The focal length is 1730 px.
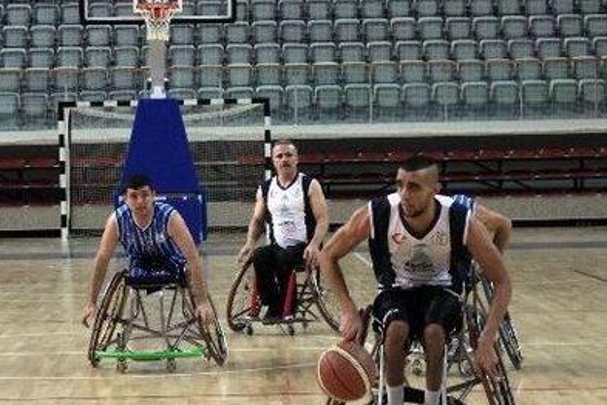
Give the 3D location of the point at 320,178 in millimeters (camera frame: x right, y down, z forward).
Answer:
(246, -346, 25094)

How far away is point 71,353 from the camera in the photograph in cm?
1215

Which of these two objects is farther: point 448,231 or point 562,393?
point 562,393

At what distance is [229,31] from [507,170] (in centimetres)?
459

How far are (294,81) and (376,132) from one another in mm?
1345

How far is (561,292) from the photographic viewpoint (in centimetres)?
1613

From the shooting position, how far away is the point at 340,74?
23528 millimetres

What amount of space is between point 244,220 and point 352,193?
3.17 metres

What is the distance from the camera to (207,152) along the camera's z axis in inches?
865

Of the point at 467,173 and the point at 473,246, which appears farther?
the point at 467,173

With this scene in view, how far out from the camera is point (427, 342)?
7.84 m

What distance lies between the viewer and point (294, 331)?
1335 cm

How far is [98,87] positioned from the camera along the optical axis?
22982mm

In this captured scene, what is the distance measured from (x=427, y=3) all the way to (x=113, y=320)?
14.8 meters

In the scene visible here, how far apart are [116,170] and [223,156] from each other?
1372 mm

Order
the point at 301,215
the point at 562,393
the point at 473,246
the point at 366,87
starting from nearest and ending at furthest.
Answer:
the point at 473,246
the point at 562,393
the point at 301,215
the point at 366,87

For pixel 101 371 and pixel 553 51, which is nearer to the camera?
pixel 101 371

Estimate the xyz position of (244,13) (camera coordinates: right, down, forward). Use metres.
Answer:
(-0.84, -2.71, 24.84)

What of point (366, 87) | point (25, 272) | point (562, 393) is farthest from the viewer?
point (366, 87)

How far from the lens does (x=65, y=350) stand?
1232 cm

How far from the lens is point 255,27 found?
24586 mm

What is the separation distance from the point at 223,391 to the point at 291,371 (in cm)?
95

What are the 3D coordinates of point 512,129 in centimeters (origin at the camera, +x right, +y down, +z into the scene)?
(284, -100, 2368)
